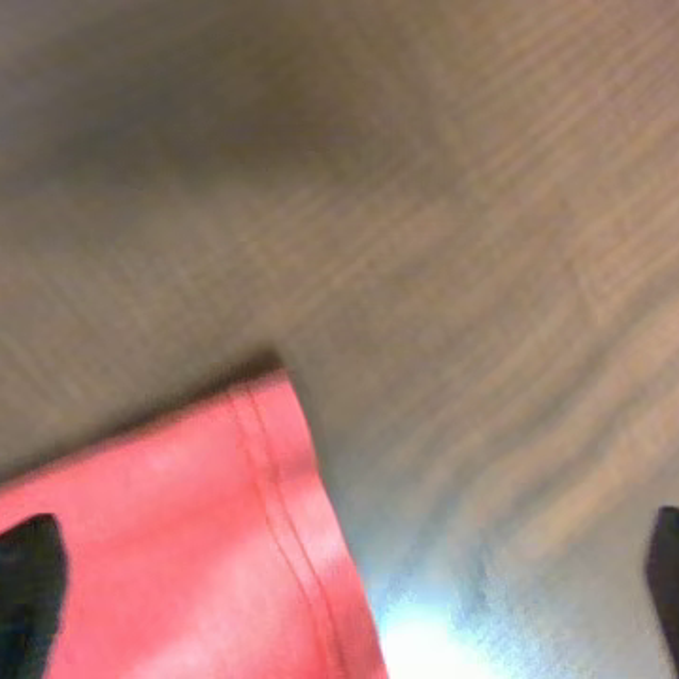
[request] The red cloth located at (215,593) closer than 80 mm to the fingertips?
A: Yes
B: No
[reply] B
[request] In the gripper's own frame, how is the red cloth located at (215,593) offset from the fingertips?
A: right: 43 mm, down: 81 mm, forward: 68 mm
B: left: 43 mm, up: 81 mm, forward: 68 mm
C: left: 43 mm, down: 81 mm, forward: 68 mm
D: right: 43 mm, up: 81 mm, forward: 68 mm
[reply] C
